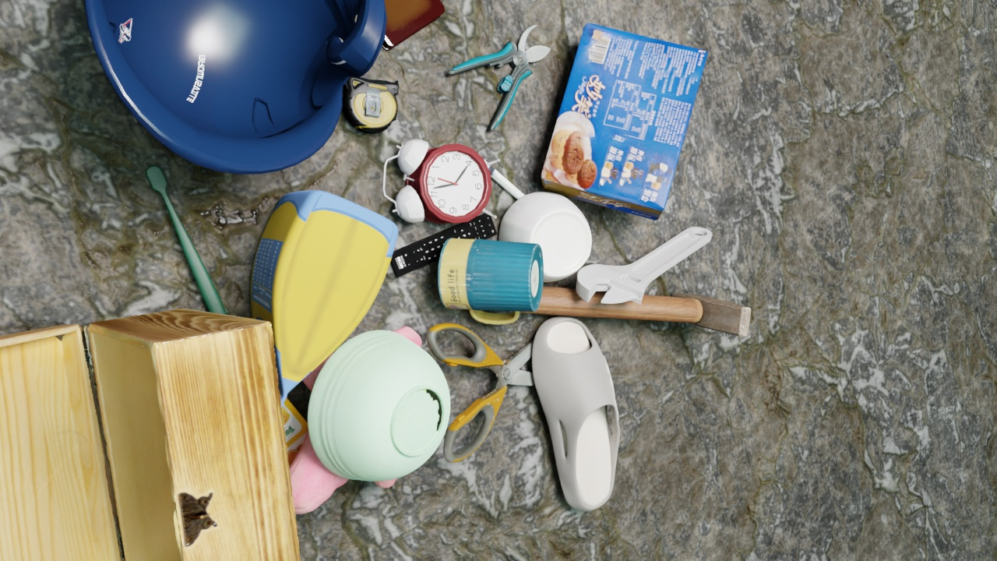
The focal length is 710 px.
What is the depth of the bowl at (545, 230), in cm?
88.2
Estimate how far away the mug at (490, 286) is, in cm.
83.2
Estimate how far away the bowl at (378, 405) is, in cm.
69.2
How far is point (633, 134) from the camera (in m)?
0.853
